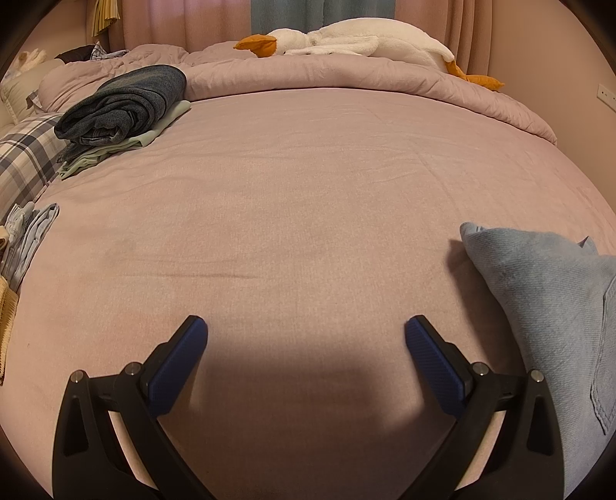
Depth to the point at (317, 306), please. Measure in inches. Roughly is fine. The depth is 4 inches.
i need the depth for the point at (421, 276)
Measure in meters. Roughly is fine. It's roughly 0.12 meters from the lens.
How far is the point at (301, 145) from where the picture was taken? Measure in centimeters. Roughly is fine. That's 22 centimeters.
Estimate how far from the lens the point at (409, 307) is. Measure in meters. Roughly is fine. About 0.11 meters.
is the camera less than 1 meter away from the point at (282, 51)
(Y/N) Y
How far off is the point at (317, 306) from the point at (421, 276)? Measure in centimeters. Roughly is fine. Around 6 centimeters.
